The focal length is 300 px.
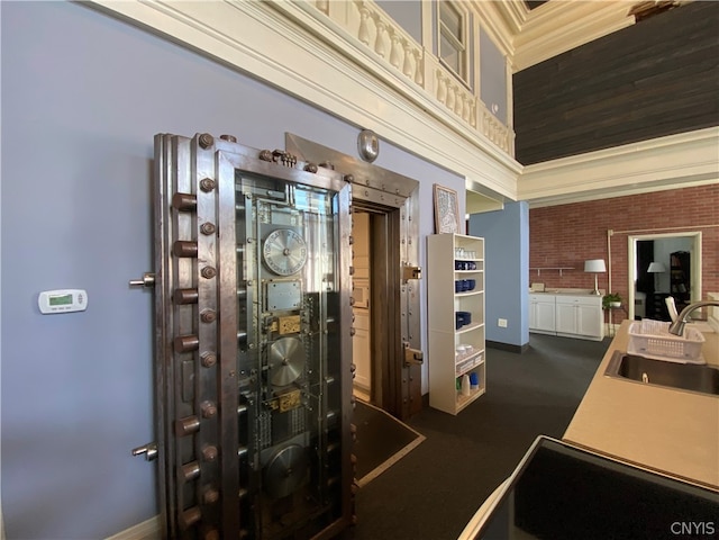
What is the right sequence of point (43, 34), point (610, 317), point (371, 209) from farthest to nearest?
point (610, 317) → point (371, 209) → point (43, 34)

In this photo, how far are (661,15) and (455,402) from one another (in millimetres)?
5191

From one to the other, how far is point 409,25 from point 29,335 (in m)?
3.28

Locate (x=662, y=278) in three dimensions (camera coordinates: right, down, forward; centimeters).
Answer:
(646, 18, 637)

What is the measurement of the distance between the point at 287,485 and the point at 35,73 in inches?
76.4

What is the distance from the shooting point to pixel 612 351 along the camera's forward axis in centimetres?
177

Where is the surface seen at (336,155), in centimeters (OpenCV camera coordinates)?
(-16, -77, 201)

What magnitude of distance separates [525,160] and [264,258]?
470 cm

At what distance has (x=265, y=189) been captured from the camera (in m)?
1.37

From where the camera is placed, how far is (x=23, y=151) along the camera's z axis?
3.40ft

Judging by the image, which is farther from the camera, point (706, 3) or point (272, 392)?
point (706, 3)

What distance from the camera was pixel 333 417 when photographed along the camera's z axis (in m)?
1.54

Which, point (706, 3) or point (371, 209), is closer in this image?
point (371, 209)

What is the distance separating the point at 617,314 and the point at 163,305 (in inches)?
293

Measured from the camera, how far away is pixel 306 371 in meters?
1.53

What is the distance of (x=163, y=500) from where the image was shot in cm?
116

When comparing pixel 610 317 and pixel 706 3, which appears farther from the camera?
pixel 610 317

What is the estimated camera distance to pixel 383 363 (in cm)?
268

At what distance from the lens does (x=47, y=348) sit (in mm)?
1067

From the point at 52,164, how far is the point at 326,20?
1605 mm

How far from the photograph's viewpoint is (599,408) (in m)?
1.07

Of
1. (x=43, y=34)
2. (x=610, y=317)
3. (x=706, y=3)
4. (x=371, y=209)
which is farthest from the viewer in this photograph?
(x=610, y=317)

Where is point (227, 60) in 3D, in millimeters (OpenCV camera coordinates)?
(-660, -1048, 1492)
